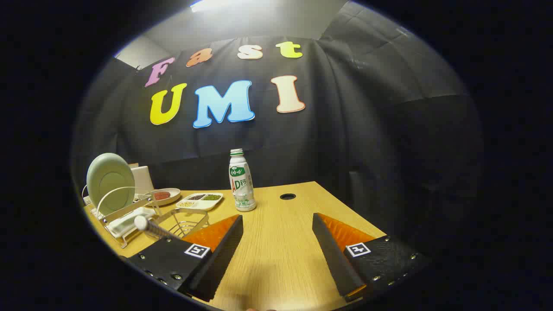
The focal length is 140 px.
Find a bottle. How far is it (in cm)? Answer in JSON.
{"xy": [241, 181], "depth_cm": 35.6}
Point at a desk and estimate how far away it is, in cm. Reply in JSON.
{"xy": [276, 242], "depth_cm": 19.8}
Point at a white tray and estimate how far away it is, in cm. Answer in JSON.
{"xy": [199, 201], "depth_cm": 37.9}
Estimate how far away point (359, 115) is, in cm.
61.0
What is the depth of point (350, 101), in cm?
65.1
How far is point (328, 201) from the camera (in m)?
0.348
